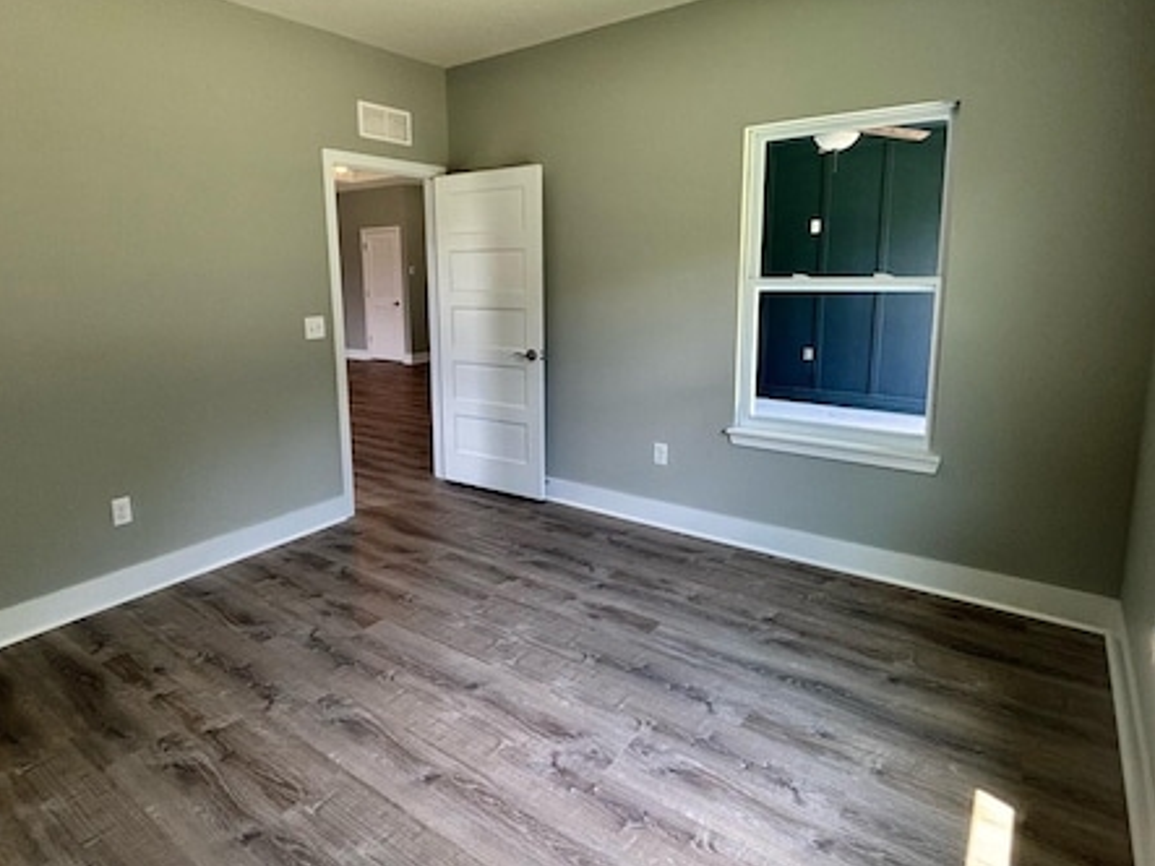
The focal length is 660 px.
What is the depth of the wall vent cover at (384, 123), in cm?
392.4
